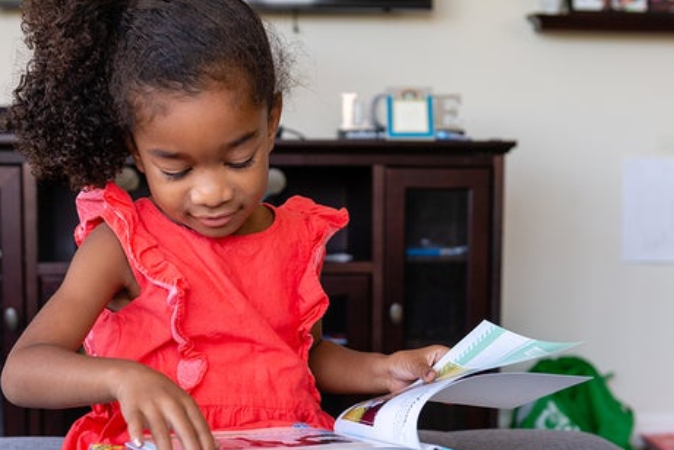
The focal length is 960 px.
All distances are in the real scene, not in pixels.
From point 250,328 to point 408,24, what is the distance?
167 cm

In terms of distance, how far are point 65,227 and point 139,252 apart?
1428mm

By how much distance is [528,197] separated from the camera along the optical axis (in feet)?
8.81

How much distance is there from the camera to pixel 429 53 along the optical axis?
8.58 feet

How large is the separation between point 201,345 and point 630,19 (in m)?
1.90

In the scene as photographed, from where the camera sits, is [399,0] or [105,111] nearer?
[105,111]

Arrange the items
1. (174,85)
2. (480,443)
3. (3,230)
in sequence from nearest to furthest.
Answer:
(174,85)
(480,443)
(3,230)

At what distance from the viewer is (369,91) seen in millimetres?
2603

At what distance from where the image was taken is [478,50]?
2.63 metres

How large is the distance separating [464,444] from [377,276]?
2.96 feet

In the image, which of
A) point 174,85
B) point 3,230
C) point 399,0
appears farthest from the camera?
point 399,0

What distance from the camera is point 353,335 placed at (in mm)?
2224

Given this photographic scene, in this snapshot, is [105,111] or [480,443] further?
[480,443]

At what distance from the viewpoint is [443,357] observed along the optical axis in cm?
107

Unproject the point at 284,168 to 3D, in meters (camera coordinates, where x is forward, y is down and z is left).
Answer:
(2.32, -0.14, 0.13)

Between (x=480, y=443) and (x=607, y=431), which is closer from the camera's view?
(x=480, y=443)

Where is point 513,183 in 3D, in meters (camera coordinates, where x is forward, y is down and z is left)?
(2.67, -0.12, -0.49)

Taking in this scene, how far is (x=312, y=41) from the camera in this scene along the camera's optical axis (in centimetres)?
257

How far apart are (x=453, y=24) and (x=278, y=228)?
158 centimetres

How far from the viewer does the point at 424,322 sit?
89.9 inches

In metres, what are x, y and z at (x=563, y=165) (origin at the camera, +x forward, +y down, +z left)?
(2.69, -0.16, -0.63)

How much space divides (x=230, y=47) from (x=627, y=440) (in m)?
1.84

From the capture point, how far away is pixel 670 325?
276cm
